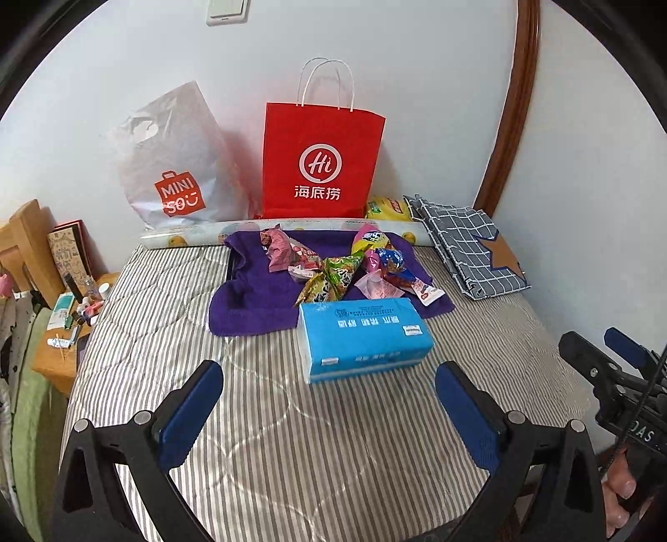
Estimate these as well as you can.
Check whether the camera can see a bed. yes
Is a blue tissue pack visible? yes
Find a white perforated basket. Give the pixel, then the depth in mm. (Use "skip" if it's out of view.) skip
How far is the spot at 432,364 from me, looking through this camera? Report lengths in mm. 341 millimeters
Locate a yellow-and-pink bag and estimate the distance from the camera (mm). (Use "skip" if it's out of view.) 369,240, 443 millimeters
Locate a white plastic bag with one point. (Use "skip" if it's out of view.) 171,167
Quick one: depth of the spot at 482,173? Report lengths in mm. 665 millimeters
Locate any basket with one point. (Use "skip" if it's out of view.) skip
